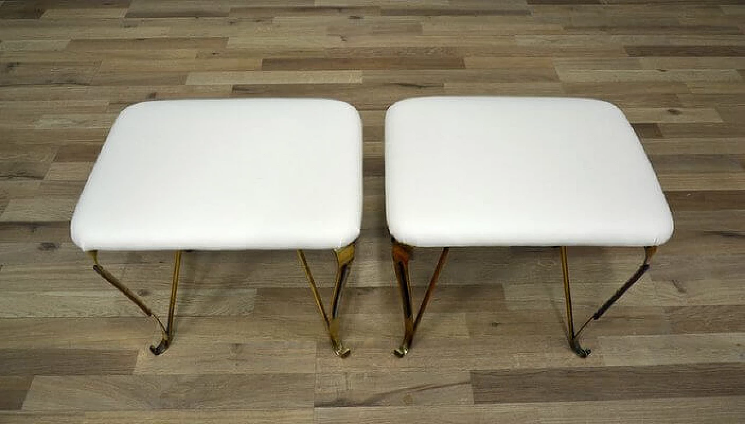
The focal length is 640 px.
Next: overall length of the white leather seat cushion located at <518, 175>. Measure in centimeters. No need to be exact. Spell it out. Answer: Forty-nine centimetres
